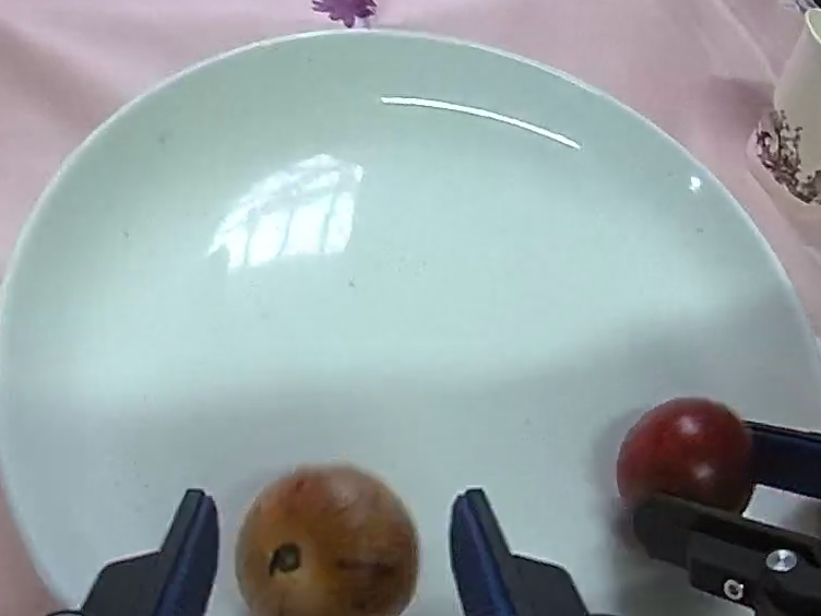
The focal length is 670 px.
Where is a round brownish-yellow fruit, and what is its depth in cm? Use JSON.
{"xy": [328, 555], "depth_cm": 13.3}
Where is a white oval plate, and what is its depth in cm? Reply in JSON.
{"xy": [413, 259], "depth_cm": 22.1}
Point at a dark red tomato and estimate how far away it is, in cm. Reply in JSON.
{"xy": [686, 447], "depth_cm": 15.9}
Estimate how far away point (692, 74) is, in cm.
30.0
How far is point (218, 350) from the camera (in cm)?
19.5
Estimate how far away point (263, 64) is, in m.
0.23
